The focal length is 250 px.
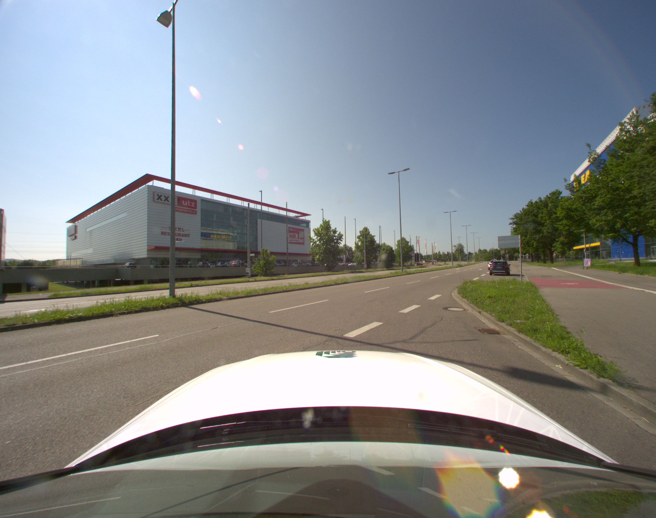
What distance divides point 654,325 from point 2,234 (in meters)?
32.7

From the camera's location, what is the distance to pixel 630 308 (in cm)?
665

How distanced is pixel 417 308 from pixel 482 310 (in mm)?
1830

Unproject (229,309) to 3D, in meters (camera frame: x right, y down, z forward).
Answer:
(-3.57, 1.77, 8.47)

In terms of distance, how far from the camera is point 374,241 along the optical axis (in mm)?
59759

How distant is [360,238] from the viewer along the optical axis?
61.3m

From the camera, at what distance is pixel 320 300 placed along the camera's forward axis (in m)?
10.3

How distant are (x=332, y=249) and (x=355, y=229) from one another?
21883 mm

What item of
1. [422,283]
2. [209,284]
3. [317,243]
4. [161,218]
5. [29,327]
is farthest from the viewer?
[161,218]

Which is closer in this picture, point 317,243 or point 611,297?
point 611,297

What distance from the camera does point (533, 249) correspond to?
209 ft

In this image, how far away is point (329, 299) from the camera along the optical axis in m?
10.6

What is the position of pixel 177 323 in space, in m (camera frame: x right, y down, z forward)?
(-4.15, 1.74, 6.58)

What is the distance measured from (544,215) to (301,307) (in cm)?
6188

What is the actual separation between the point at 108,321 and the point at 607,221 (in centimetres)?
4084

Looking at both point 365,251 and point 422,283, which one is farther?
point 365,251

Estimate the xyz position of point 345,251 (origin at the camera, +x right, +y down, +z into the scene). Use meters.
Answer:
(2.67, -1.26, 51.26)

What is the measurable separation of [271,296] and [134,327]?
5.75 m

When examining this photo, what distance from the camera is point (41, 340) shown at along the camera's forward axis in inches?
207

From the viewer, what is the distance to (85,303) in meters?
12.7

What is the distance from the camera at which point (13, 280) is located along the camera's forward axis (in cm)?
2324

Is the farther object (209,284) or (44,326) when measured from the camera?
(209,284)

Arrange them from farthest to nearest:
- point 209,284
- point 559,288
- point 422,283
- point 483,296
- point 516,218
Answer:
point 516,218 → point 209,284 → point 422,283 → point 559,288 → point 483,296
